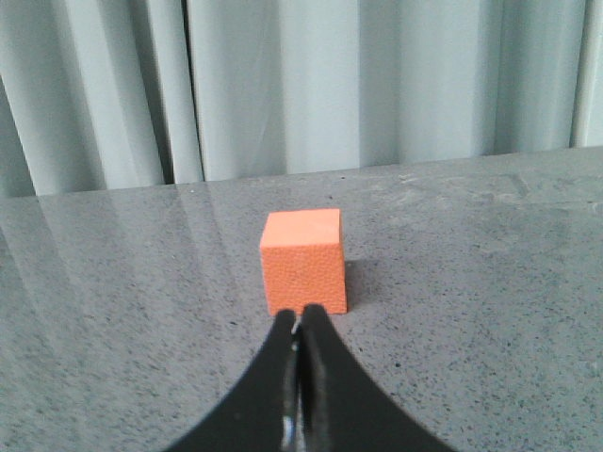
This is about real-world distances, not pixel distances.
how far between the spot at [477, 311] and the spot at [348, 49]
About 402 millimetres.
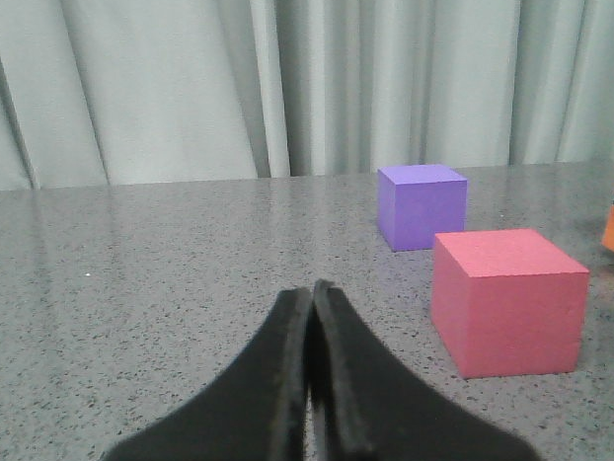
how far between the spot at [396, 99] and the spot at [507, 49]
About 153 millimetres.
